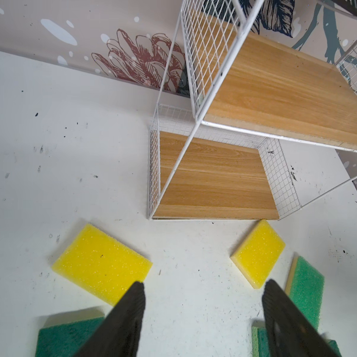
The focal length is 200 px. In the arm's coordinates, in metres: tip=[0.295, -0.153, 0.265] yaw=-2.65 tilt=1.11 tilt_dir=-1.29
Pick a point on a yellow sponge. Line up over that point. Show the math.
Yellow sponge: at (103, 263)
Spot straight below the gripper: (132, 311)
Error right in the picture: about -0.053 m
Error up in the picture: about 0.054 m
Picture right, in the arm's axes = (cos(yaw), sin(yaw)) = (cos(-2.65), sin(-2.65)) = (-0.882, -0.472)
Picture up, in the arm's axes = (-sin(yaw), cos(yaw)) = (0.472, -0.882)
Move = error right * picture right + error up * picture up = -0.053 * (-0.882, -0.472) + 0.054 * (0.472, -0.882) = (0.072, -0.023) m
New position = tip + move = (0.295, -0.153) + (0.072, -0.023) = (0.367, -0.176) m
Distance to move = sqrt(0.072^2 + (-0.023)^2) = 0.076 m
Lined up already (within 0.02 m)? 0.076 >= 0.02, so no
